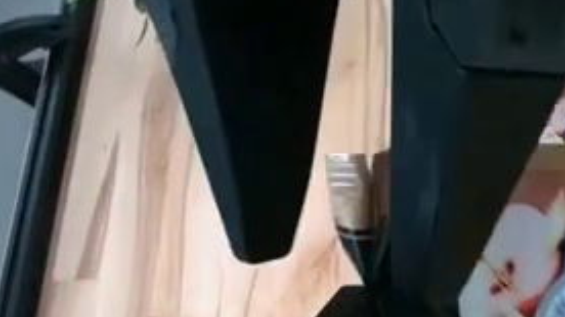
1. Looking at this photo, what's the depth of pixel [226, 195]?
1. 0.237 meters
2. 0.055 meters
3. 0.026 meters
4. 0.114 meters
4
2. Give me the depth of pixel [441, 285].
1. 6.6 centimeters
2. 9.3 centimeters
2
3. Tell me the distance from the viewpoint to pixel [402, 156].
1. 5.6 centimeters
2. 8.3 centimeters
2
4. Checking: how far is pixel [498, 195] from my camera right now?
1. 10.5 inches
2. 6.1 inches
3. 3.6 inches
3
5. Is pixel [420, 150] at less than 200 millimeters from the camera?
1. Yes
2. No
1
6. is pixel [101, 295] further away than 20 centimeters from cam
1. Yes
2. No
1
